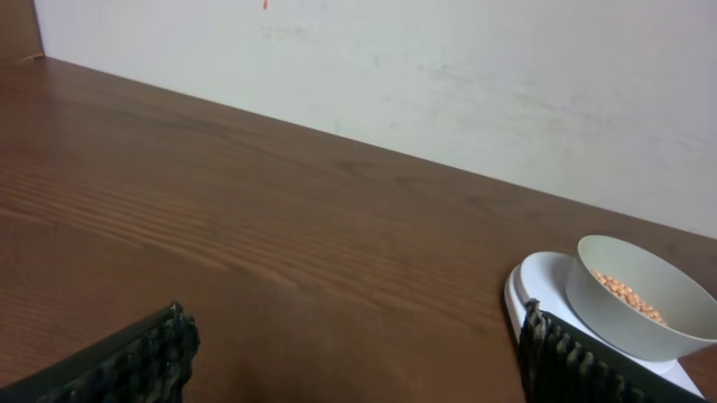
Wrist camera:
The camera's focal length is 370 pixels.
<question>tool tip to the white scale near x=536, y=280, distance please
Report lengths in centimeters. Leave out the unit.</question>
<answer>29.5</answer>
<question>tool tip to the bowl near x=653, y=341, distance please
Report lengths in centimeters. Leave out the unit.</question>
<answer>28.3</answer>
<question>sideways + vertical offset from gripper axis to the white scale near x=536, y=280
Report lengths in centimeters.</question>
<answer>right: 16.3 and down: 14.1</answer>
